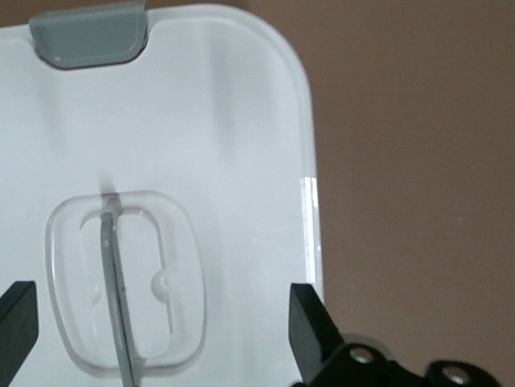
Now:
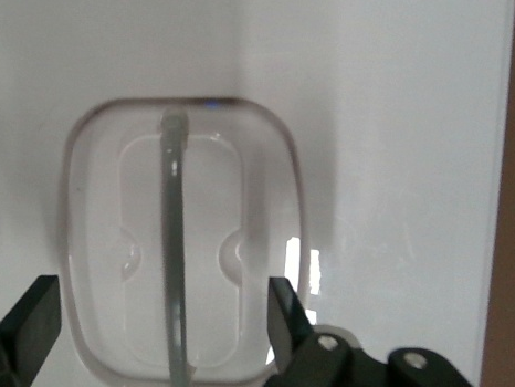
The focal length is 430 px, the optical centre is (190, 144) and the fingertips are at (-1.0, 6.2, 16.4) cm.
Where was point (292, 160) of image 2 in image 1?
[189, 224]
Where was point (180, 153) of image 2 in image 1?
[117, 224]
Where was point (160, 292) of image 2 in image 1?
[108, 312]
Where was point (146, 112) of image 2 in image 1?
[95, 201]
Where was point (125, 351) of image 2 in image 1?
[98, 352]
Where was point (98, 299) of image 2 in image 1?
[78, 320]
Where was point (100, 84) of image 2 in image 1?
[63, 188]
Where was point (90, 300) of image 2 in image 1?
[72, 321]
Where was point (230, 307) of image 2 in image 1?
[162, 318]
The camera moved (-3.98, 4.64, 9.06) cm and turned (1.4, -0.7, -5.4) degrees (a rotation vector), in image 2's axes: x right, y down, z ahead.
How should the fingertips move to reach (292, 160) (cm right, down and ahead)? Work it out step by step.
Match in image 1: (189, 224)
Lens distortion: small
Corrected for the turn = (189, 224) rotated by (-1.4, 0.7, 5.4) degrees = (186, 235)
Disparity in x = 186 - 292 = -106 px
Pixels from centre = 186 - 190 = -4 px
Depth = (focal length * move right - pixels from centre * move ahead) / disparity = (430 * (-3.98) - (-4) * 9.06) / (-106) = (-1711.4 - (-36.24)) / (-106) = -1675.16 / (-106) = 15.8 cm
Right of the camera = (x - centre x) * depth / focal length = (292 - 190) * 15.8 / 430 = 3.7 cm
Down from the camera = (y - centre y) * depth / focal length = (160 - 144) * 15.8 / 430 = 0.6 cm
From the fingertips = (right, down, depth) - fingertips = (3.7, 0.6, 15.8) - (-1.0, 6.2, 16.4) = (4.7, -5.6, -0.6) cm
Would closing now pinch that exact spot? no
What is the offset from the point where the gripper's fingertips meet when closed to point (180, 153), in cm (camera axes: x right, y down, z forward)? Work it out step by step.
Match in image 1: (117, 224)
Lens distortion: small
Corrected for the turn = (117, 224) rotated by (-1.4, 0.7, 5.4) degrees = (114, 228)
Disparity in y = 228 - 153 = 75 px
Pixels from centre = 228 - 144 = 84 px
Depth = (focal length * move down - pixels from centre * move ahead) / disparity = (430 * 4.64 - 84 * 9.06) / 75 = (1995.2 - 761.04) / 75 = 1234.16 / 75 = 16.5 cm
Right of the camera = (x - centre x) * depth / focal length = (180 - 190) * 16.5 / 430 = -0.4 cm
Down from the camera = (y - centre y) * depth / focal length = (153 - 144) * 16.5 / 430 = 0.3 cm
From the fingertips = (right, down, depth) - fingertips = (-0.4, 0.3, 16.5) - (-1.0, 6.2, 16.4) = (0.6, -5.9, 0.1) cm
Would closing now pinch that exact spot? no
